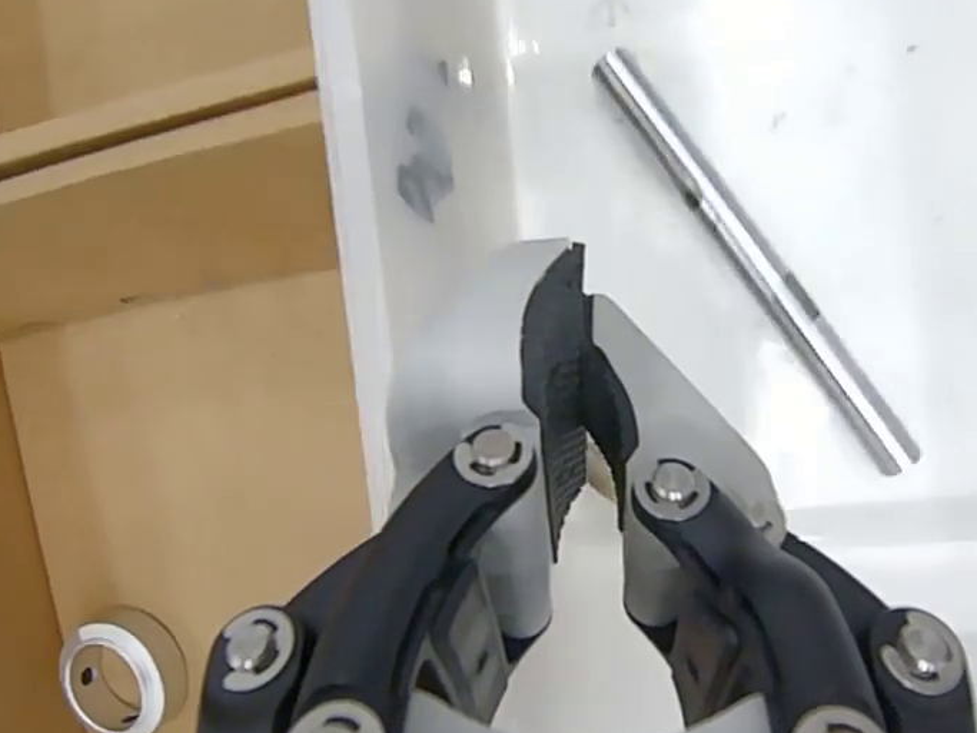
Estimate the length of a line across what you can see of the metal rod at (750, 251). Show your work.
Actual size ≈ 15.7 cm
Endpoints: (608, 54), (906, 467)
Size in pixels = √((906 − 608)² + (467 − 54)²) = 509 px
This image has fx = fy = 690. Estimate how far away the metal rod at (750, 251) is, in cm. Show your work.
Depth = focal length × actual size / size in pixels = 690 × 15.7 / 509 = 21.3 cm
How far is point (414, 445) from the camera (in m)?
0.099
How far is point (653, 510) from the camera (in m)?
0.086
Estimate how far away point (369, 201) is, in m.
0.138
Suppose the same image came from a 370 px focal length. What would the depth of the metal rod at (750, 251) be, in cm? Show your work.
Depth = focal length × actual size / size in pixels = 370 × 15.7 / 509 = 11.4 cm
